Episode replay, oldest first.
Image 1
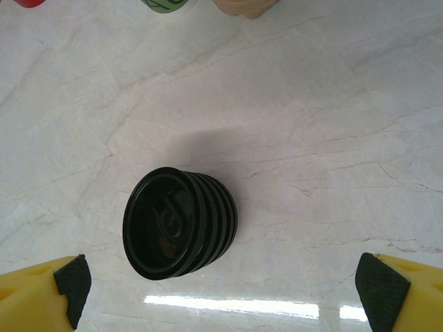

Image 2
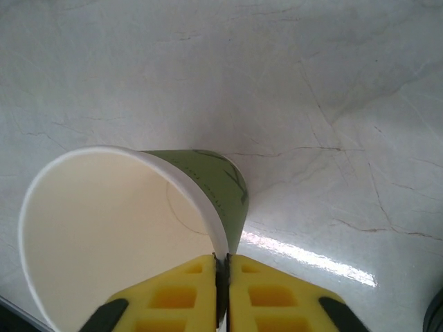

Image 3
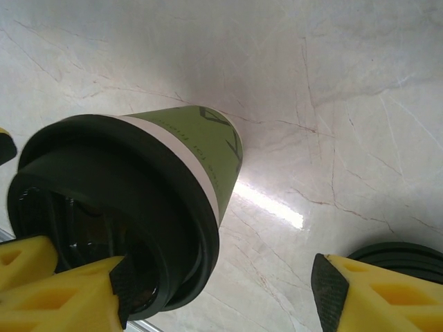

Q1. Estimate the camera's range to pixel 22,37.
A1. Its depth is about 8.7 inches.

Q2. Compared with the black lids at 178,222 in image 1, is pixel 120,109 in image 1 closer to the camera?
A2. nope

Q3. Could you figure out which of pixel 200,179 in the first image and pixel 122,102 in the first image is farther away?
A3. Pixel 122,102 in the first image is the farther one.

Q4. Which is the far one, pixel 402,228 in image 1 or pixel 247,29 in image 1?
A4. Pixel 247,29 in image 1, I'd say.

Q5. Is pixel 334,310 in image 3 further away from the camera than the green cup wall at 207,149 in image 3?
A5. nope

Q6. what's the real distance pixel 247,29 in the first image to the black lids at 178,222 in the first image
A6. That's roughly 8.1 inches.

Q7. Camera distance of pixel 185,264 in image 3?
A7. Roughly 3.7 inches from the viewpoint.

